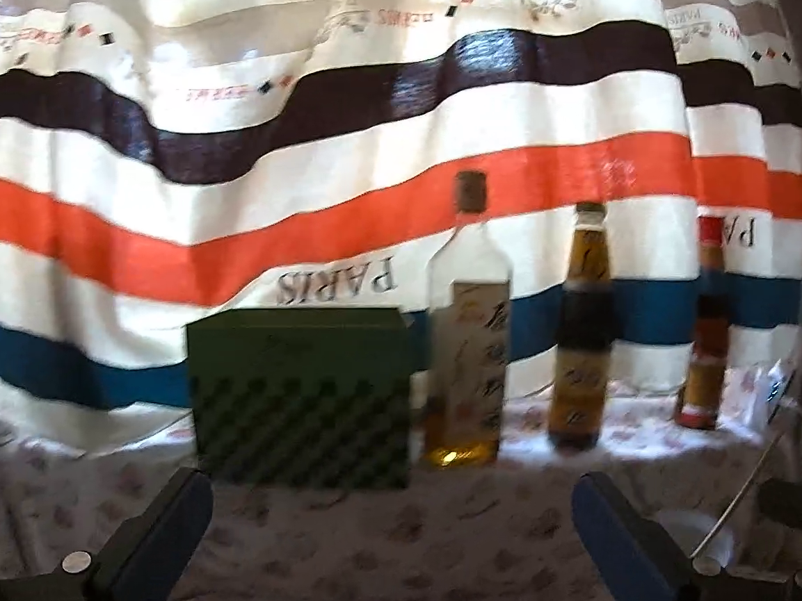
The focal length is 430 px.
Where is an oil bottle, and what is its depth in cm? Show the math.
Location: (467, 328)
Edges: (430, 317), (509, 320)
Span in the image = sqrt((509 - 430)^2 + (320 - 317)^2) = 79 px
True span ≈ 6.8 cm
Depth = focal length * true span / span in the image = 430 * 6.8 / 79 = 37.0 cm
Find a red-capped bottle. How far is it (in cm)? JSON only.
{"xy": [707, 328], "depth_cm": 39.8}
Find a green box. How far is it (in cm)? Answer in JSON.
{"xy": [300, 398], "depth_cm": 31.2}
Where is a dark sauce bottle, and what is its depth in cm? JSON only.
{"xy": [586, 328], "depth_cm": 38.1}
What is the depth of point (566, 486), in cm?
36.0
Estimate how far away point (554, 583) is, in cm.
37.6
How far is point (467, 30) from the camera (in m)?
0.333
